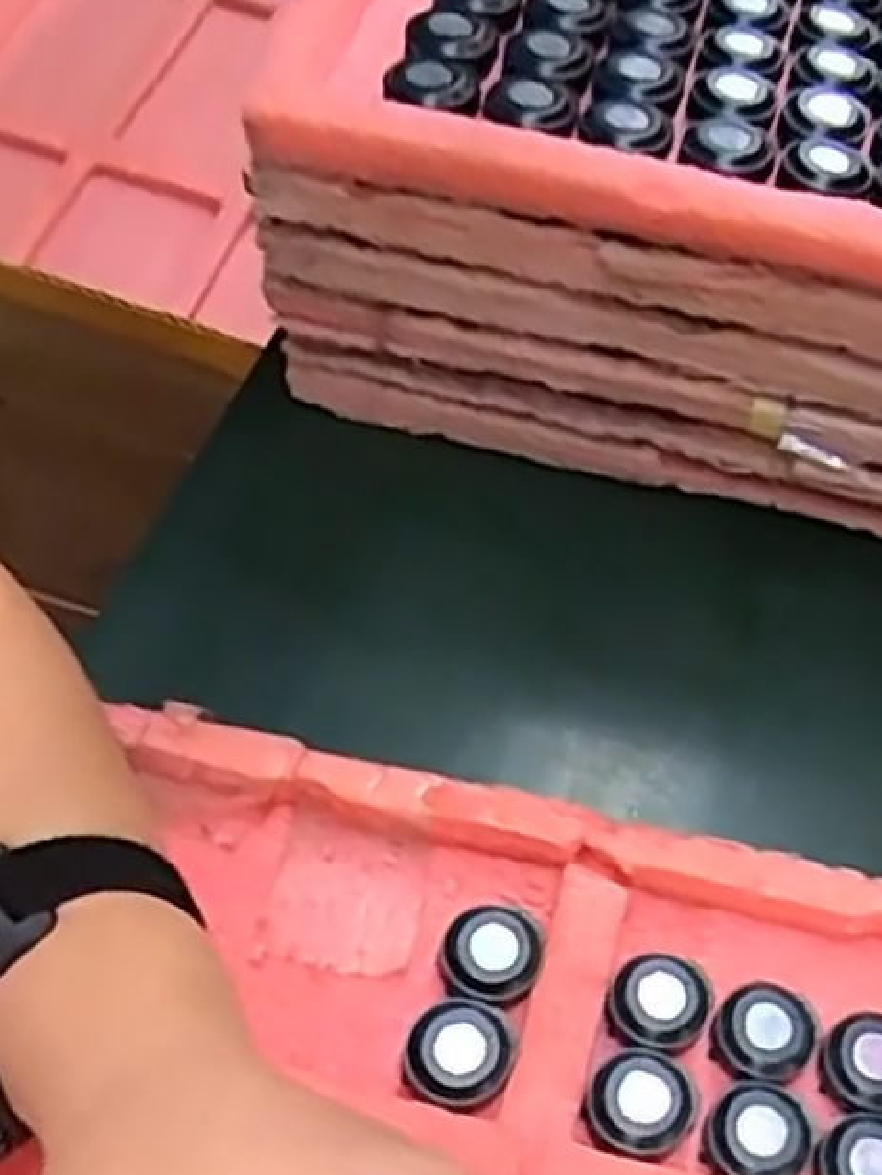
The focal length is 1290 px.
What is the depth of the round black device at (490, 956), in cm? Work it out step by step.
Edges: (438, 956), (542, 956)
True size ≈ 3.0 cm
Size in the image = 542 - 438 = 104 px
Depth = focal length · true size / size in the image = 1290 · 3.0 / 104 = 37.2 cm
